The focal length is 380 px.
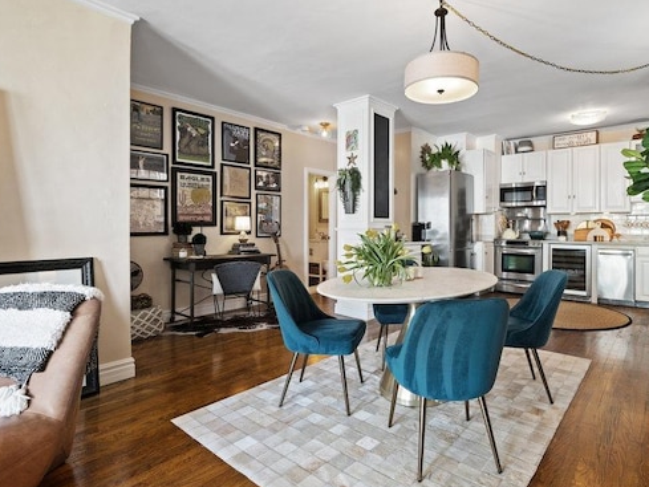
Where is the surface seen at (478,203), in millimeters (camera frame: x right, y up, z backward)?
(2587, 666, -6110)

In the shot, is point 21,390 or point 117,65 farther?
point 117,65

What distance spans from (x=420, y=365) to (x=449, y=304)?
32 centimetres

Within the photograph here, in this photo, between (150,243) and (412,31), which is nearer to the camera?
(412,31)

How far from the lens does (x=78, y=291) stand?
218 cm

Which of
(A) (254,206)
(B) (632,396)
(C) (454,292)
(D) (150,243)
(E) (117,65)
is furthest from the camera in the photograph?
(A) (254,206)

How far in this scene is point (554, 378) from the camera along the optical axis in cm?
268

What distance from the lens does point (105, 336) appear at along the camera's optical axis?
2.91 meters

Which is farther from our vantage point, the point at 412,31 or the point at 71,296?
the point at 412,31

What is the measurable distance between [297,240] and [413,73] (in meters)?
4.18

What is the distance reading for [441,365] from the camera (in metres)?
1.65

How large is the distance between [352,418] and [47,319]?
1.65m

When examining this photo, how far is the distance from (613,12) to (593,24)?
0.57ft

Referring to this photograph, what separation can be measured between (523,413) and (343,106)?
386 cm

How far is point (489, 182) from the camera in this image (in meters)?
6.10

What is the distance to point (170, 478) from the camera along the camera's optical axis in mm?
1824

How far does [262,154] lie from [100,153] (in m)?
2.96

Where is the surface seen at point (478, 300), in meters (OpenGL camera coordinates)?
(0.65, -0.24, -1.55)

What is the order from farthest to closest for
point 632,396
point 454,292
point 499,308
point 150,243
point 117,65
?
point 150,243
point 117,65
point 632,396
point 454,292
point 499,308

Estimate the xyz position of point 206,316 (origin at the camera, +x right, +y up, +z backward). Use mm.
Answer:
(-1450, -912, -4970)

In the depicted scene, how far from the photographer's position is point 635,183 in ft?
9.40

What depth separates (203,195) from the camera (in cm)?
502

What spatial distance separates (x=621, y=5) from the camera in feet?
8.11
